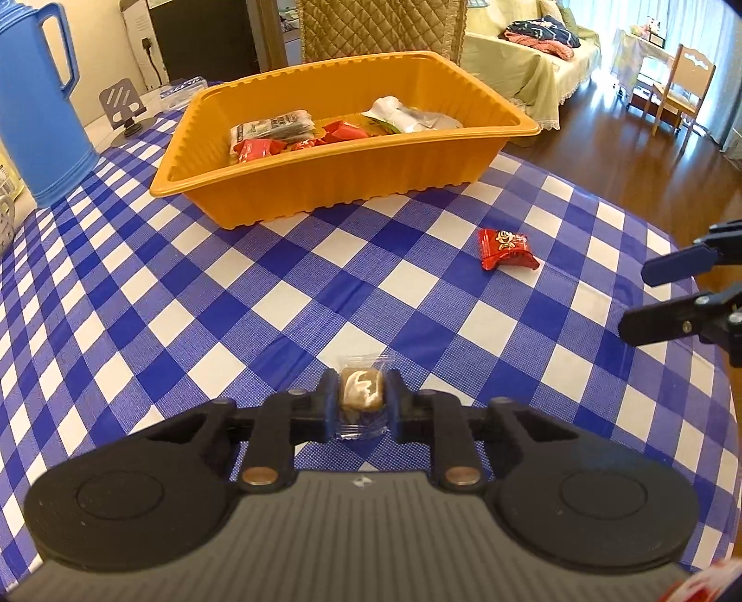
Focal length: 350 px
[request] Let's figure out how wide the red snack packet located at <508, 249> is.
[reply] Roughly 0.9 in.
